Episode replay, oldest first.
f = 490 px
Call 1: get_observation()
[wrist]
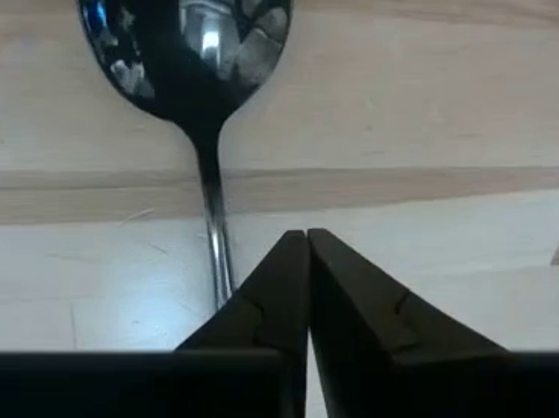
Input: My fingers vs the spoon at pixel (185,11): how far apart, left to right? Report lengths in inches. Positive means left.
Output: +1.1
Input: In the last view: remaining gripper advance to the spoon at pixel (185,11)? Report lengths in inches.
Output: 0.5
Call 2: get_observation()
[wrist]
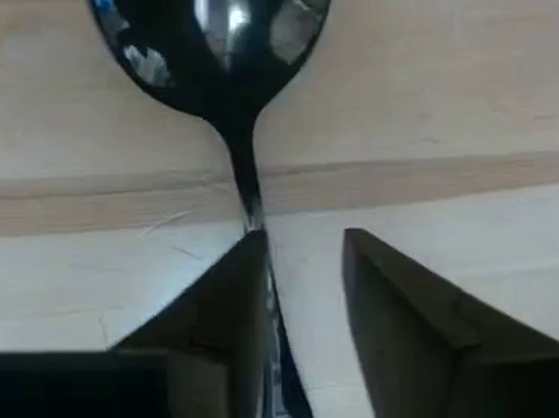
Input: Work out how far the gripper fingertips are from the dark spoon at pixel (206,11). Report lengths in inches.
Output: 2.2
